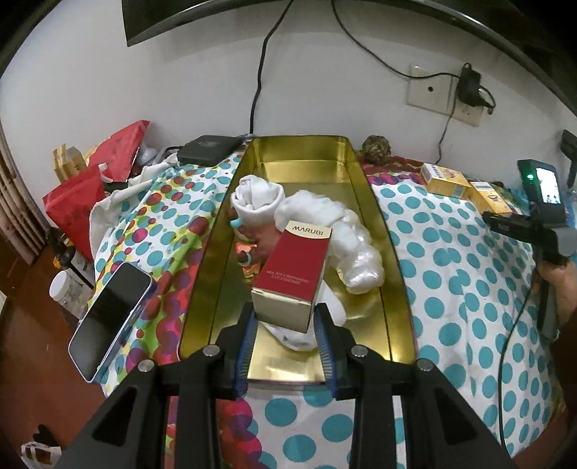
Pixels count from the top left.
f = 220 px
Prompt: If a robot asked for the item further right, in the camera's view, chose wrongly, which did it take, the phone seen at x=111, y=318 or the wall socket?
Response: the phone

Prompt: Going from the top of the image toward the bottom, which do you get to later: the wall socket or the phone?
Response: the phone

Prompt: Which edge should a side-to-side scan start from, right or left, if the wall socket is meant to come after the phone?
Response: left

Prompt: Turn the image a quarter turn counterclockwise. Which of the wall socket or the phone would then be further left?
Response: the wall socket

